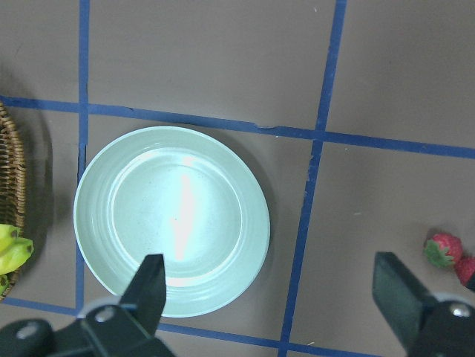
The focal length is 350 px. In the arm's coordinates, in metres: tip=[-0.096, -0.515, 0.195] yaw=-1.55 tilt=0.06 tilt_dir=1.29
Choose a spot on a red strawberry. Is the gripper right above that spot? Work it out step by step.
Red strawberry: pixel (442, 249)
Spot straight below the gripper: (269, 179)
Offset right in the picture ≈ 0.163 m
Offset up in the picture ≈ -0.061 m
Picture right, in the arm's axes = (cos(yaw), sin(yaw)) = (cos(-1.55), sin(-1.55)) = (0.021, -1.000)
Picture up, in the arm's axes = (-sin(yaw), cos(yaw)) = (1.000, 0.021)
Move = offset right × picture right + offset up × picture up = 0.163 × (0.021, -1.000) + (-0.061) × (1.000, 0.021) = (-0.058, -0.164) m
Goal = tip + move = (-0.096, -0.515) + (-0.058, -0.164) = (-0.154, -0.679) m
Distance to move = √((-0.058)² + (-0.164)²) = 0.174 m
Lined up (within 0.02 m)? 0.174 ≥ 0.02, so no
